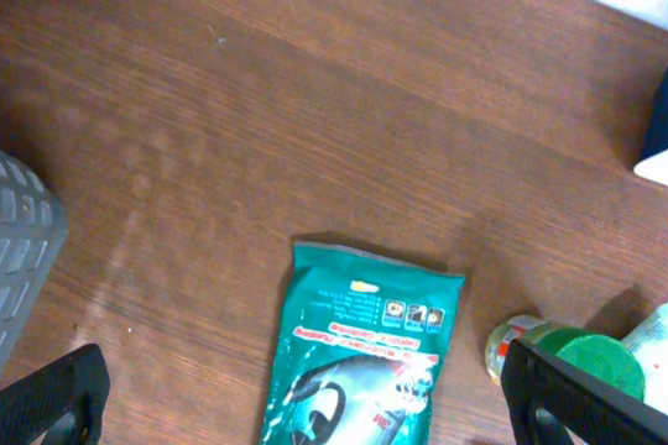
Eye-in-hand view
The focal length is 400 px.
Prompt: Would the green packet seen at <371, 304> have to shift right in the image to move horizontally toward the green-lidded jar?
a: no
b: yes
Response: b: yes

Prompt: Assuming x increases rightward, does the green-lidded jar have a larger x-coordinate than the image's centre pixel?
a: no
b: yes
Response: b: yes

